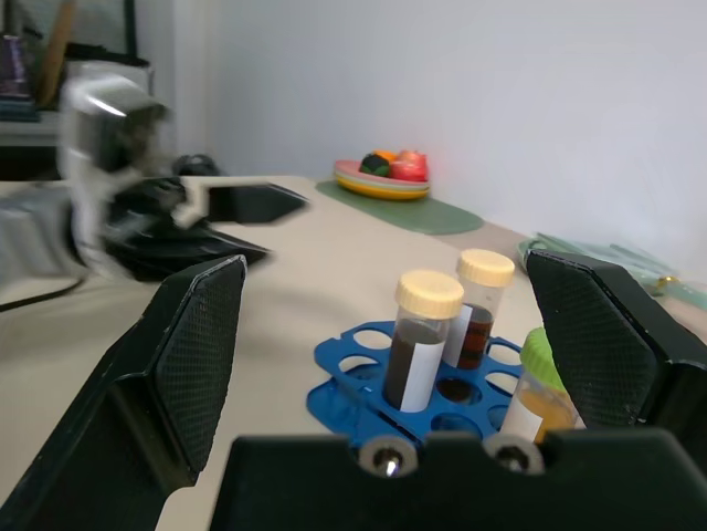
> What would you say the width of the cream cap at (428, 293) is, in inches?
~1.3 in
